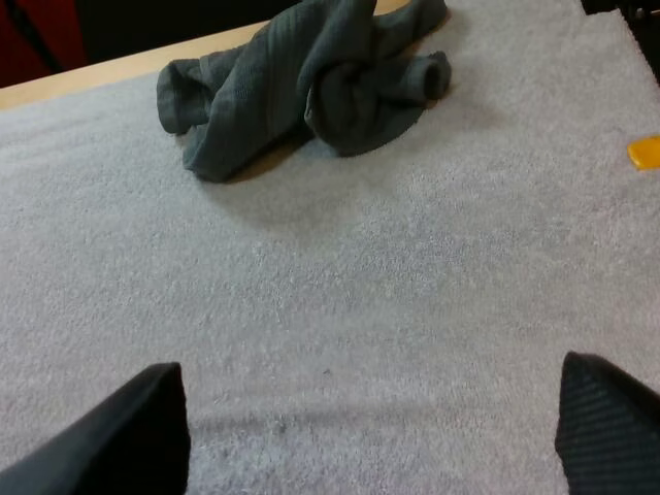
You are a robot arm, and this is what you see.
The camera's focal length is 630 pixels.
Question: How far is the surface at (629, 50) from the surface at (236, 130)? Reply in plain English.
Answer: The surface at (236, 130) lies at a distance from the surface at (629, 50) of about 0.328 m.

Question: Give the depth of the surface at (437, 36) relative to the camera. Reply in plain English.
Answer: Seen from the camera, the surface at (437, 36) lies at a depth of 0.615 m.

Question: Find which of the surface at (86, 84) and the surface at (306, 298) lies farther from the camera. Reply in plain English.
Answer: Of the pair the surface at (86, 84) and the surface at (306, 298), the one farther out is the surface at (86, 84).

